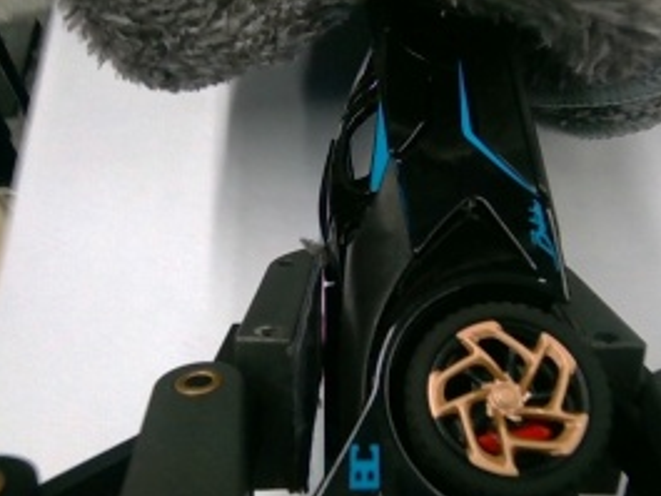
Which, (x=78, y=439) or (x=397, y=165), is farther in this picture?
(x=78, y=439)

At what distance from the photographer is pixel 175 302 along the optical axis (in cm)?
14.2

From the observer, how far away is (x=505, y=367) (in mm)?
63

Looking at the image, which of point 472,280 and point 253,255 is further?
point 253,255

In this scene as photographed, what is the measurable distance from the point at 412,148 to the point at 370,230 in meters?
0.014

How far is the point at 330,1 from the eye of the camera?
0.324 feet

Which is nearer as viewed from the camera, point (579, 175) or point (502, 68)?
point (502, 68)

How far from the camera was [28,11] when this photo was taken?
131.2 cm

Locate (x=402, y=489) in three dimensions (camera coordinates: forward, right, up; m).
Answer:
(0.062, 0.008, -0.028)

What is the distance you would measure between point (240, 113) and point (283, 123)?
1.5cm

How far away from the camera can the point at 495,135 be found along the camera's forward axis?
0.081 m

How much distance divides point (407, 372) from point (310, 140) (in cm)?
11.2

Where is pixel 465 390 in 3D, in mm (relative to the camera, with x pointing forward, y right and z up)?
(62, 16, -17)

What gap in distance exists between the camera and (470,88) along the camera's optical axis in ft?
0.281

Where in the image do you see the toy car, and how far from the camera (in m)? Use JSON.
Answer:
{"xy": [457, 262], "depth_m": 0.073}

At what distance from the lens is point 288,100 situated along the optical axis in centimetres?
17.4

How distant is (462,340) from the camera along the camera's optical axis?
0.205 ft

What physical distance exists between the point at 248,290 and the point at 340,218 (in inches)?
2.28
